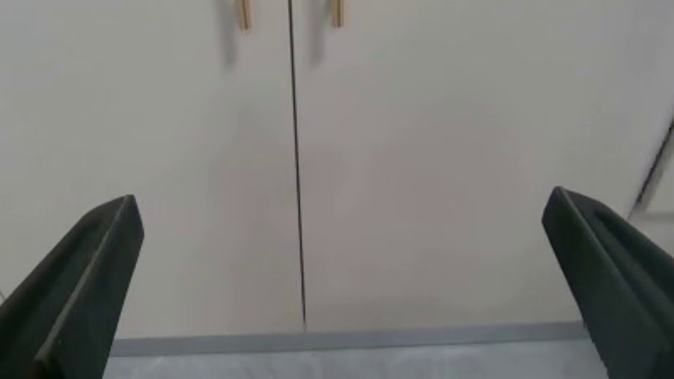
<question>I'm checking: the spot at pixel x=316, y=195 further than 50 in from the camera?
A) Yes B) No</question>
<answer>B</answer>
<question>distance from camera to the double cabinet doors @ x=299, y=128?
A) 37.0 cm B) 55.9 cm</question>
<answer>B</answer>
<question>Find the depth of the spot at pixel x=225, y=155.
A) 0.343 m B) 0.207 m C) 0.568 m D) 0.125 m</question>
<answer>C</answer>
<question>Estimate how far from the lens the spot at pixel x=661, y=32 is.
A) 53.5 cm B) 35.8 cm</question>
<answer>A</answer>
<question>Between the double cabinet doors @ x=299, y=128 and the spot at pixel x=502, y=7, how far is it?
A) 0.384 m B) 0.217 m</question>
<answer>B</answer>
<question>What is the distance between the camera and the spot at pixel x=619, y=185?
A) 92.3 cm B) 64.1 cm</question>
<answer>B</answer>
